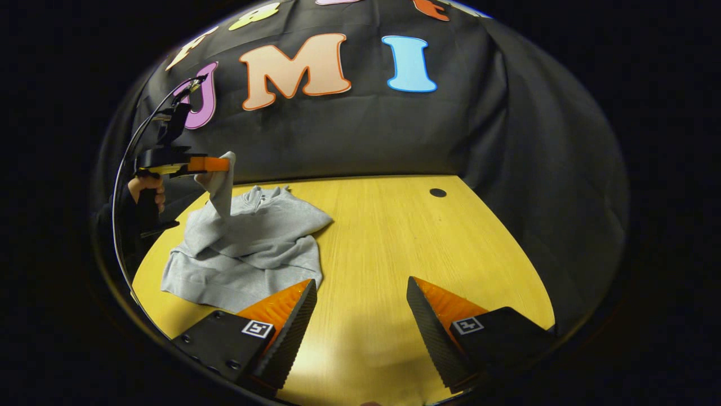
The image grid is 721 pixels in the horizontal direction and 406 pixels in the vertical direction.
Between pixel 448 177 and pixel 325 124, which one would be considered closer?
pixel 325 124

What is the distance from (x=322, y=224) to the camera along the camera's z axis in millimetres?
421

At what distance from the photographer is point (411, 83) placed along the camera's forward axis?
45.9 cm

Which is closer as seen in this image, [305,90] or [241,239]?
[241,239]

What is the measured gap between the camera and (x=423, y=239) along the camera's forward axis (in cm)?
38.0

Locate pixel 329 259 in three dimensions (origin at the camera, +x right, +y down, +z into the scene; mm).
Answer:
(-65, 118, 350)

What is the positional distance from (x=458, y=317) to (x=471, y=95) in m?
0.789

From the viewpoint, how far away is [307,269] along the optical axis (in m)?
0.321

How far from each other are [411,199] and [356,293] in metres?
0.349

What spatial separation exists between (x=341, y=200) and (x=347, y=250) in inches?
8.45

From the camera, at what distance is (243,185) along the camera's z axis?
68.5 cm

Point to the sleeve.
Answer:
(221, 189)

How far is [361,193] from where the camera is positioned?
0.572 metres

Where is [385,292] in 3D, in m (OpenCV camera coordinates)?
(0.040, 0.164, 0.277)

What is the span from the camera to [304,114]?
19.96 inches

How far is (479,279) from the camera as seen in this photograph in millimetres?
267

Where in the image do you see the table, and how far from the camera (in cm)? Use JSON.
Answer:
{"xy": [405, 237], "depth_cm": 39.4}

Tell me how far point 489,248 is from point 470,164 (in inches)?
18.16

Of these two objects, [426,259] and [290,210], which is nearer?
[426,259]

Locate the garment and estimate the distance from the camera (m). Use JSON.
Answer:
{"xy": [247, 248], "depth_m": 0.322}
